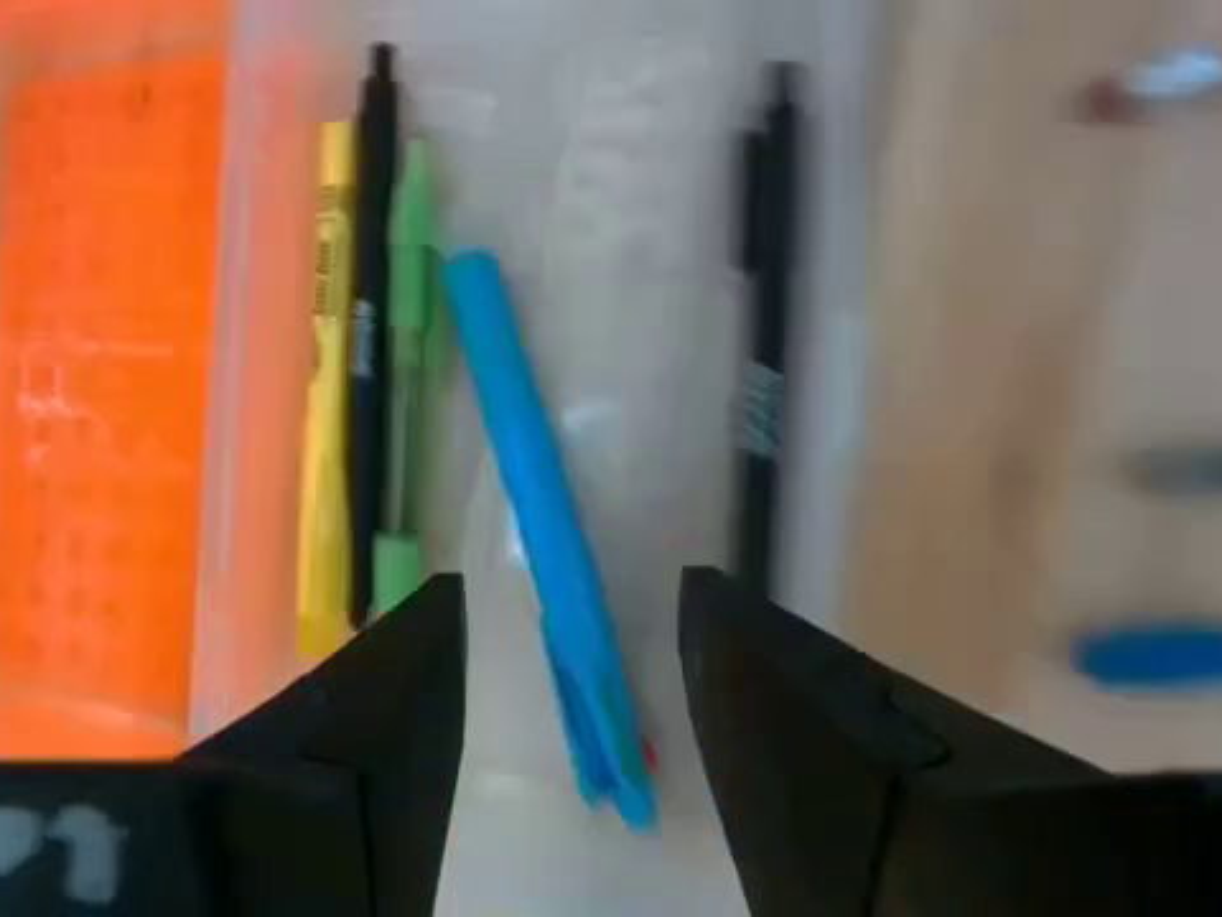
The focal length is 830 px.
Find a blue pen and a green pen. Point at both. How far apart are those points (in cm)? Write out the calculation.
Blue pen: pixel (581, 640), depth ≈ 17.8 cm
Green pen: pixel (400, 564), depth ≈ 19.4 cm
Difference in the image plane ≈ 4.4 cm
Depth difference = 19.4 - 17.8 = 1.6 cm
Straight-line distance = √(difference in the image plane² + depth difference²) = √(4.4² + 1.6²) = 4.7 cm
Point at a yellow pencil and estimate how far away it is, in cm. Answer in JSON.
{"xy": [327, 533], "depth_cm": 19.9}
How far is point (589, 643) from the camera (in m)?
0.178
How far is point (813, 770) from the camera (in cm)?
7.0
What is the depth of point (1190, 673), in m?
0.145
